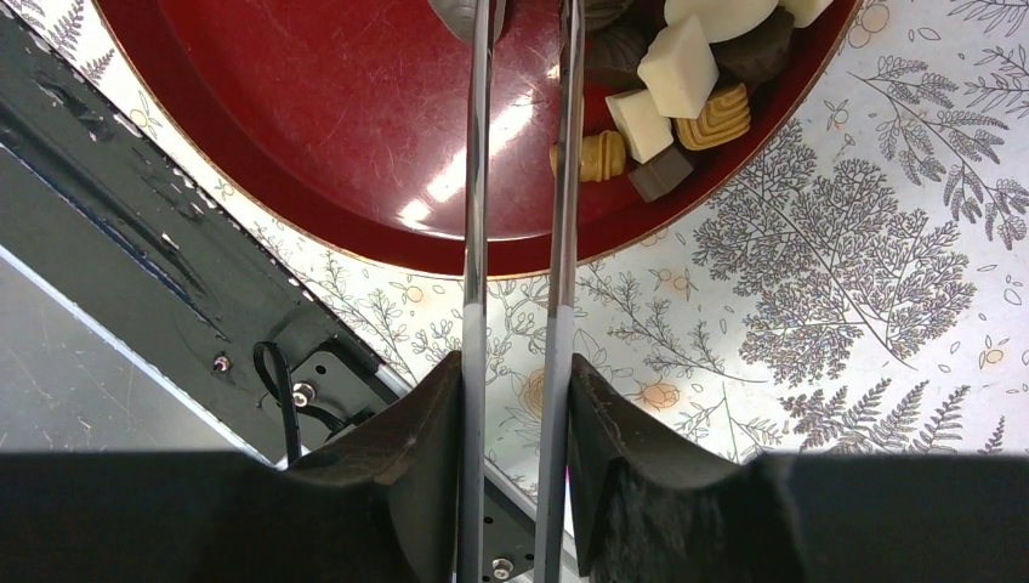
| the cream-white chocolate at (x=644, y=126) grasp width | 16 millimeters |
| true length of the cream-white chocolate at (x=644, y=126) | 26 millimeters |
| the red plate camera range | 237 millimeters |
